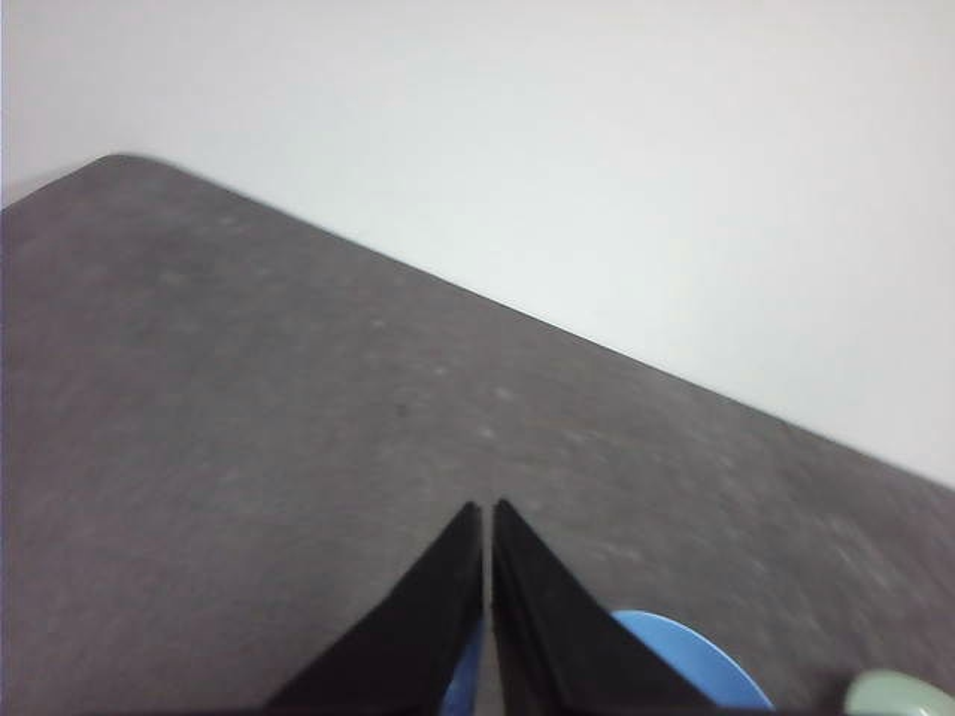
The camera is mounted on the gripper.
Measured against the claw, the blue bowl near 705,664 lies right.
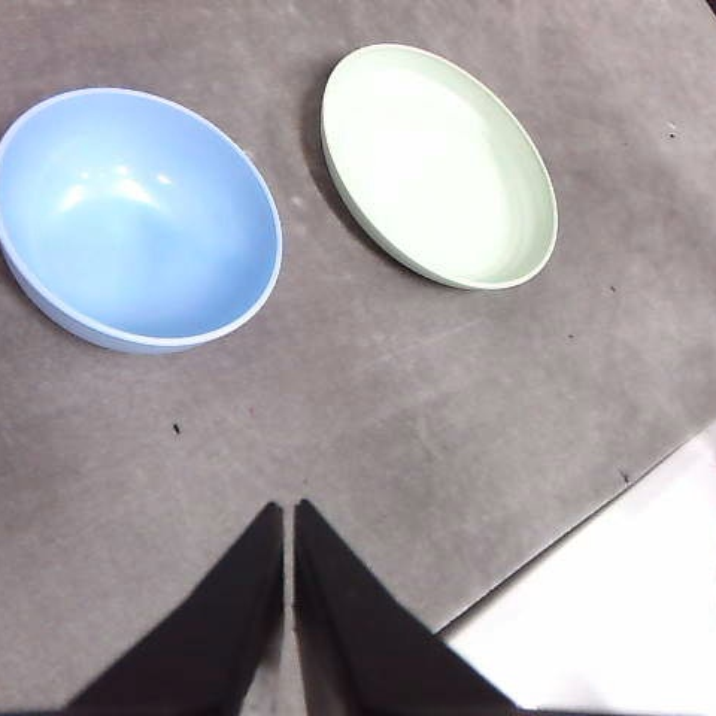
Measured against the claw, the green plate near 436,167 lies right.
